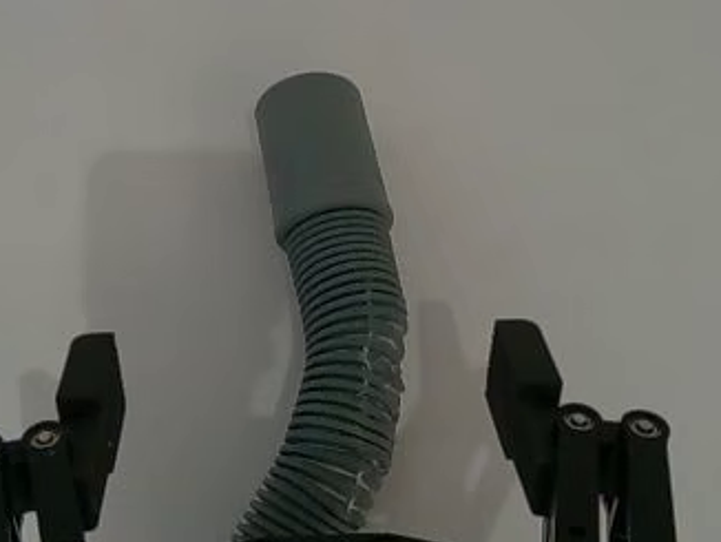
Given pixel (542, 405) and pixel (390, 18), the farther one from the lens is pixel (390, 18).
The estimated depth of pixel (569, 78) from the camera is 229 mm.
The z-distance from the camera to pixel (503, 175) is 218 mm.
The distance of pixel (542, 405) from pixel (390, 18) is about 120 mm.
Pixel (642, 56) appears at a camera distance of 232 mm.
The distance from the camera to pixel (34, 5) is 240 mm.
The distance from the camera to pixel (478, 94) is 227 mm.
